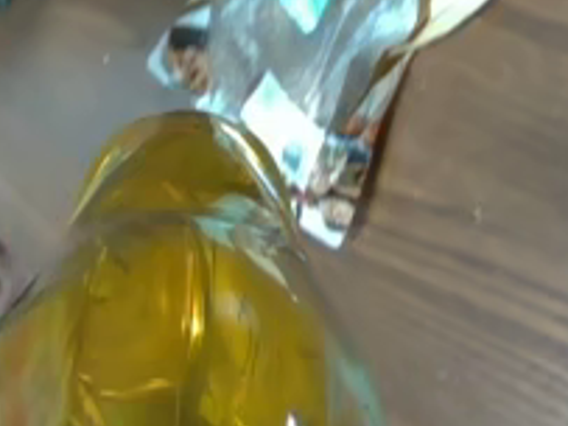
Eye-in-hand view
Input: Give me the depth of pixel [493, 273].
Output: 0.400 meters
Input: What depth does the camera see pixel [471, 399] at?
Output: 0.425 meters
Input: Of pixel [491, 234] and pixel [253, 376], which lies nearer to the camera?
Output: Pixel [253, 376]
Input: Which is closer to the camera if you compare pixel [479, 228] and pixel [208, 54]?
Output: Pixel [479, 228]
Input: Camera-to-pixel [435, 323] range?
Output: 0.432 meters
